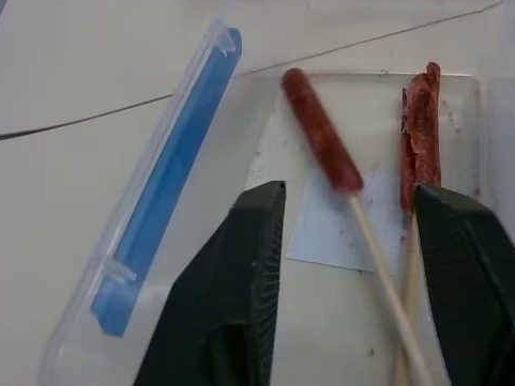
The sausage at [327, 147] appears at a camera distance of 21.4 cm.
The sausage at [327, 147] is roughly 1.5 cm across.
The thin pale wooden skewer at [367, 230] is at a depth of 19.1 cm.
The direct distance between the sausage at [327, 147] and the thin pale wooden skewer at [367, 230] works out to 4.9 cm.
